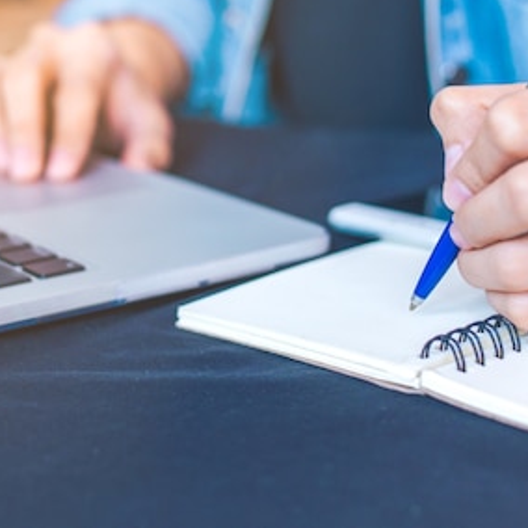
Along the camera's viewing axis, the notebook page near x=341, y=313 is 767 mm out.
